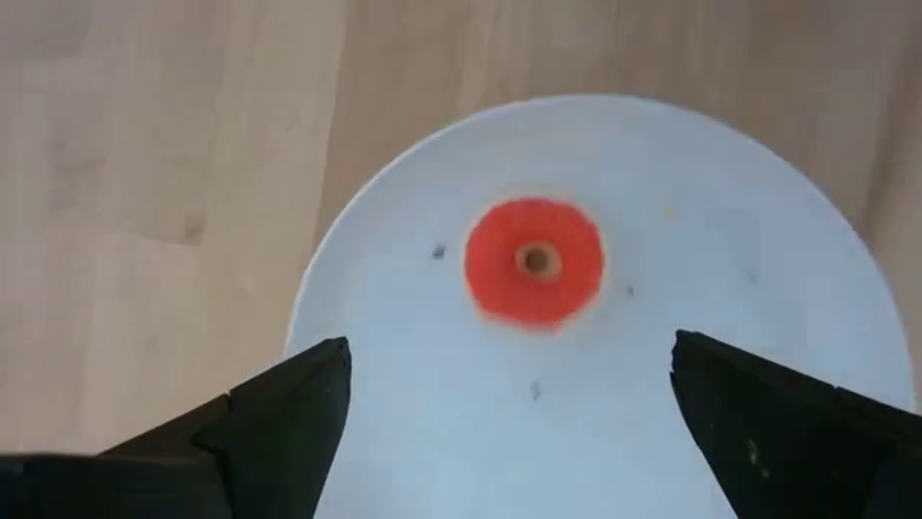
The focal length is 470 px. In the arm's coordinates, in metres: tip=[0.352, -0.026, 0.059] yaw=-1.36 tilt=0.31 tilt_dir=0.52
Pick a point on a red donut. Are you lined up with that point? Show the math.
Red donut: at (536, 260)
Spot straight below the gripper: (509, 314)
Offset right in the image ≈ 0.009 m
Offset up in the image ≈ 0.019 m
Image right, in the arm's axes = (cos(yaw), sin(yaw)) = (cos(-1.36), sin(-1.36)) = (0.209, -0.978)
Image up, in the arm's axes = (-sin(yaw), cos(yaw)) = (0.978, 0.209)
Move = offset right × image right + offset up × image up = 0.009 × (0.209, -0.978) + 0.019 × (0.978, 0.209) = (0.020, -0.005) m
Goal = tip + move = (0.352, -0.026) + (0.020, -0.005) = (0.372, -0.031) m
Distance to move = √(0.020² + (-0.005)²) = 0.021 m
Lined up (within 0.02 m)? 0.021 ≥ 0.02, so no
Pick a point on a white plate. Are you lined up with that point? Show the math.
White plate: at (431, 404)
Spot straight below the gripper: (509, 314)
Offset right in the image ≈ -0.030 m
Offset up in the image ≈ -0.038 m
Image right, in the arm's axes = (cos(yaw), sin(yaw)) = (cos(-1.36), sin(-1.36)) = (0.209, -0.978)
Image up, in the arm's axes = (-sin(yaw), cos(yaw)) = (0.978, 0.209)
Move = offset right × image right + offset up × image up = -0.030 × (0.209, -0.978) + (-0.038) × (0.978, 0.209) = (-0.043, 0.021) m
Goal = tip + move = (0.352, -0.026) + (-0.043, 0.021) = (0.309, -0.005) m
Distance to move = √((-0.043)² + 0.021²) = 0.048 m
Lined up (within 0.02 m)? 0.048 ≥ 0.02, so no
